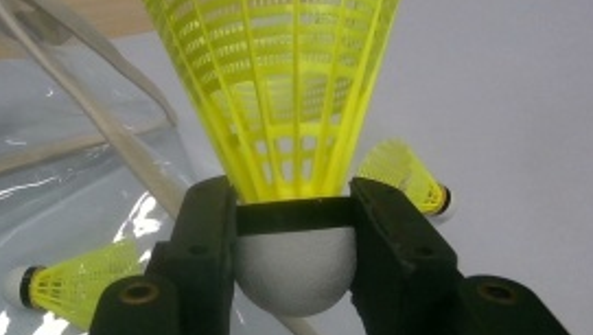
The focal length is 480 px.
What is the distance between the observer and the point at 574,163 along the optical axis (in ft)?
1.59

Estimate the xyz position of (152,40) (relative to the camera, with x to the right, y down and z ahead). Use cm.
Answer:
(-12.3, -10.8, 39.4)

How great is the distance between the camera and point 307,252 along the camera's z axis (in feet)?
0.30

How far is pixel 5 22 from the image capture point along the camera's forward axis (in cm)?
16.0

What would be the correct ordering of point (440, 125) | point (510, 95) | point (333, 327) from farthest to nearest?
point (510, 95) → point (440, 125) → point (333, 327)

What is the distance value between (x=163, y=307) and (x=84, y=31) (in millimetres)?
209

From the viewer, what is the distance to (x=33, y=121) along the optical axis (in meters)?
0.33

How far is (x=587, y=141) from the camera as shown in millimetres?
502

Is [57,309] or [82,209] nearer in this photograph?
[57,309]

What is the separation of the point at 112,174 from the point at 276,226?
0.28 meters

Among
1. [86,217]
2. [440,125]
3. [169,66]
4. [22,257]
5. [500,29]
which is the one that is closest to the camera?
[22,257]

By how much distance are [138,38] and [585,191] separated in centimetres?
43.2

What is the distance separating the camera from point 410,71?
470 mm

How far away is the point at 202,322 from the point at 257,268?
21 millimetres

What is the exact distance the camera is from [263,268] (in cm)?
9.1

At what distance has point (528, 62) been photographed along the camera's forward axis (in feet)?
1.72

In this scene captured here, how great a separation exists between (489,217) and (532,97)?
6.09 inches

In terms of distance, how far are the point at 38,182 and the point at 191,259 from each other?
29.5cm

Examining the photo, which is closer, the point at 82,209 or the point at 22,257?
the point at 22,257

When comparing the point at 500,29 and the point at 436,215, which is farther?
the point at 500,29

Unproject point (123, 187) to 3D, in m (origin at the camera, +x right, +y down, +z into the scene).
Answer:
(-0.128, 0.014, 0.337)

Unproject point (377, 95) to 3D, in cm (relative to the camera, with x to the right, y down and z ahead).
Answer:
(7.2, -6.5, 44.5)

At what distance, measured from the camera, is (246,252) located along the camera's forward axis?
9.2cm
